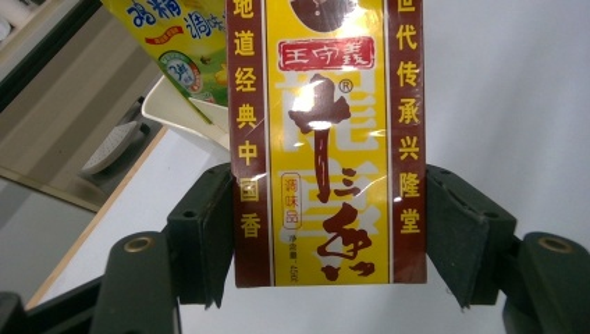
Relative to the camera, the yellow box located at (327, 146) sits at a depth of 81 mm.
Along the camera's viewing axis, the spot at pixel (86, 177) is 1685 mm out.
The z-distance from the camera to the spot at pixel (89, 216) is 1265 mm.
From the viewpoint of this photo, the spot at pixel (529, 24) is 235 mm away.
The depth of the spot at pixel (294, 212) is 82 mm.
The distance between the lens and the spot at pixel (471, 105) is 226 mm.
